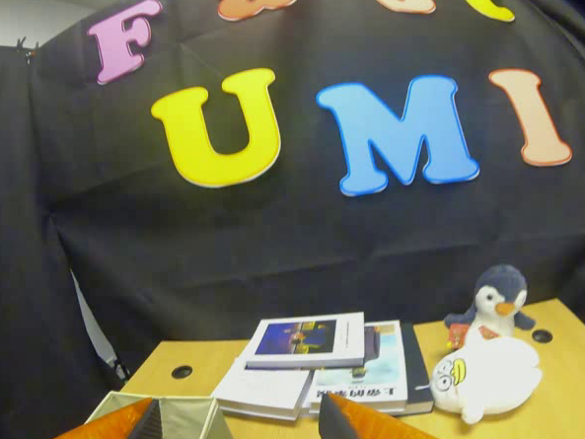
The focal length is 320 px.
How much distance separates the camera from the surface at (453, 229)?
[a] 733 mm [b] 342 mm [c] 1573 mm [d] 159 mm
[a] 733 mm
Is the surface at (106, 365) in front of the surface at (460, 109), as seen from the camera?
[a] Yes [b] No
[b] No
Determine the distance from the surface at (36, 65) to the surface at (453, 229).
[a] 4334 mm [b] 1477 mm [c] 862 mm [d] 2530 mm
[b] 1477 mm
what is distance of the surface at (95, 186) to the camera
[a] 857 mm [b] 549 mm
[a] 857 mm
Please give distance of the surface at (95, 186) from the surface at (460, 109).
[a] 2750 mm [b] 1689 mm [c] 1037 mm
[c] 1037 mm
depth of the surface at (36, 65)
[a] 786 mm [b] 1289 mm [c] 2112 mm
[a] 786 mm
